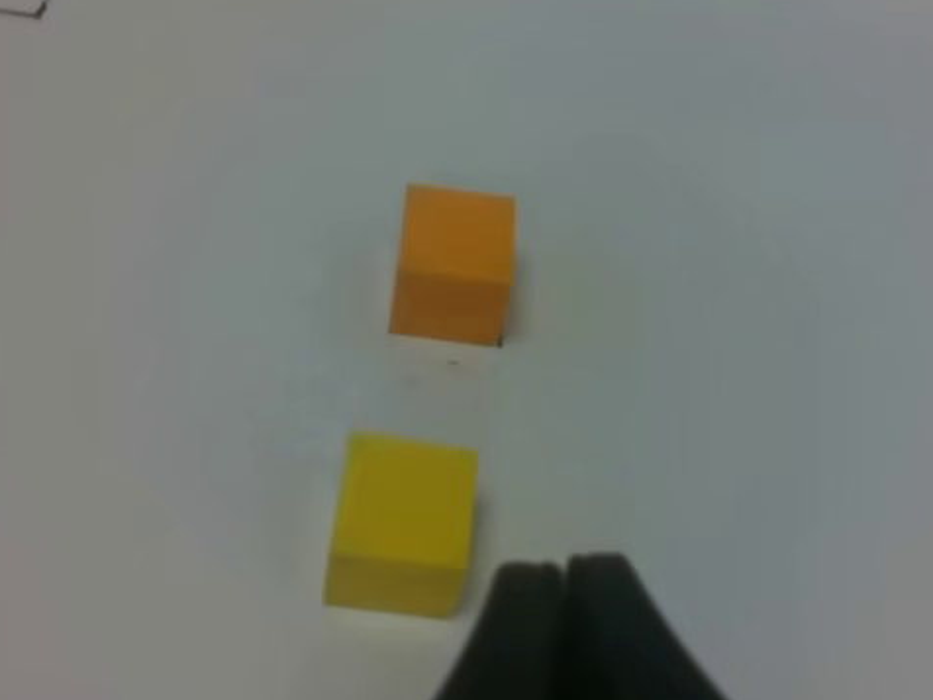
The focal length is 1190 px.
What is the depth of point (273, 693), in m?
0.35
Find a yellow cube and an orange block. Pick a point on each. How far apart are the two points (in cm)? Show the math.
Yellow cube: pixel (406, 495), depth ≈ 36.3 cm
Orange block: pixel (455, 267), depth ≈ 41.7 cm
Gap in the image plane ≈ 7.3 cm
Depth gap = 41.7 − 36.3 = 5.4 cm
Straight-line distance = √(gap in the image plane² + depth gap²) = √(7.3² + 5.4²) = 9.1 cm
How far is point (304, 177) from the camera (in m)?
0.48
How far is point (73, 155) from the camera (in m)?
0.47
